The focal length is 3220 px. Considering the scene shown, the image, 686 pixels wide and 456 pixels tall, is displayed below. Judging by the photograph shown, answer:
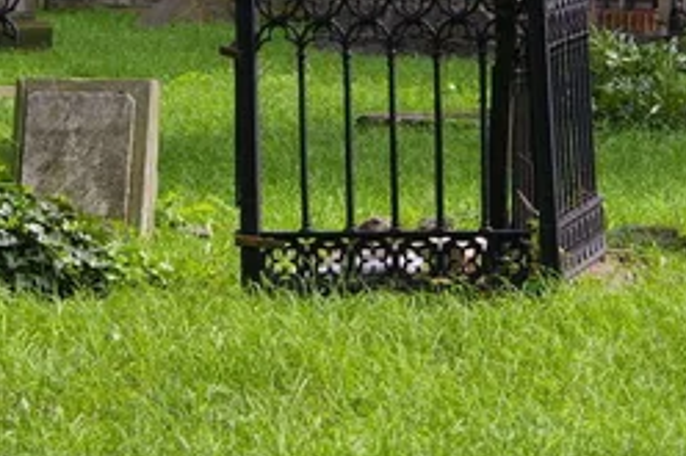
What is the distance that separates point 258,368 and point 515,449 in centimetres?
124

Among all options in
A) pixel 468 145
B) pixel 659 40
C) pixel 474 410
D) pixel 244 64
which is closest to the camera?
pixel 474 410

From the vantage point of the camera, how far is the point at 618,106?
17807 mm

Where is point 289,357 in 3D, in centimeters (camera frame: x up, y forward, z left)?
(-37, 920, 15)

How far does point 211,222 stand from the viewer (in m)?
12.7

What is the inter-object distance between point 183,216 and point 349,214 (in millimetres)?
2131

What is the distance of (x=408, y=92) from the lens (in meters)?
20.2

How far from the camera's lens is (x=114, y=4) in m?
29.0

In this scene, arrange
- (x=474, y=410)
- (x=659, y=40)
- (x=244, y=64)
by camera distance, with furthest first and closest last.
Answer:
(x=659, y=40) > (x=244, y=64) > (x=474, y=410)

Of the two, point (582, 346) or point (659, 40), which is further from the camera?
point (659, 40)

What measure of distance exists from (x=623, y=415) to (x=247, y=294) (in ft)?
7.30

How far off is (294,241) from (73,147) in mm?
1819

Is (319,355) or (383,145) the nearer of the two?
(319,355)

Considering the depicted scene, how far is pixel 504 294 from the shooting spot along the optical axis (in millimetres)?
10377

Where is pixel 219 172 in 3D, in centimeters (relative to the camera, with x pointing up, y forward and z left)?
(27, 1550, 59)

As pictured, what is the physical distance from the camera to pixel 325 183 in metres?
15.1

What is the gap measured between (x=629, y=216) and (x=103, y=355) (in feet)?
13.5

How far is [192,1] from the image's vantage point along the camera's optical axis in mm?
26333

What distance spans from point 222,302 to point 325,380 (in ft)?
4.29

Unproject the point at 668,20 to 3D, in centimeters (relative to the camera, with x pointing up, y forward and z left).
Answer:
(155, 2412, -243)

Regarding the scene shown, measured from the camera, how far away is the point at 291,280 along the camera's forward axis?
10.5 m

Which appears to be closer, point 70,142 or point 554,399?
point 554,399

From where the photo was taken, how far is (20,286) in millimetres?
10501
